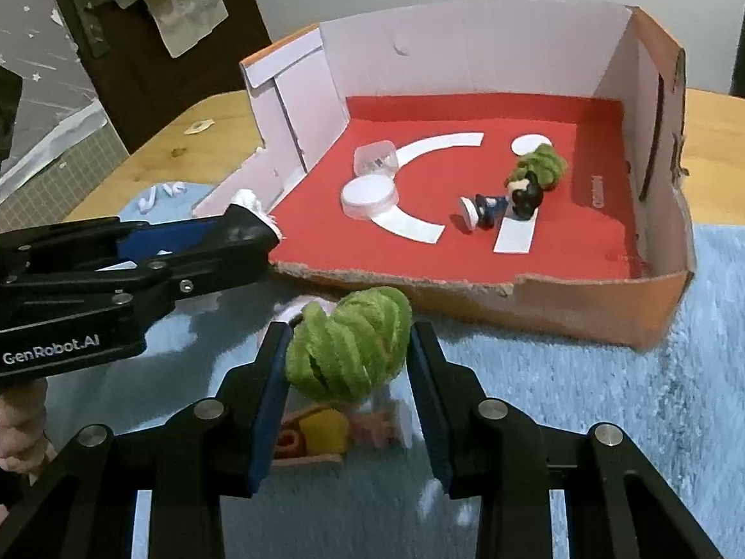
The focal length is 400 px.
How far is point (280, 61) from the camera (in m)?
0.30
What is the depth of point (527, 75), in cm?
27.8
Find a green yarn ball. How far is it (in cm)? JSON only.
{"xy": [352, 351], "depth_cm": 10.0}
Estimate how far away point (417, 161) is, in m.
0.31
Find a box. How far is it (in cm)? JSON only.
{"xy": [466, 76], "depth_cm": 30.7}
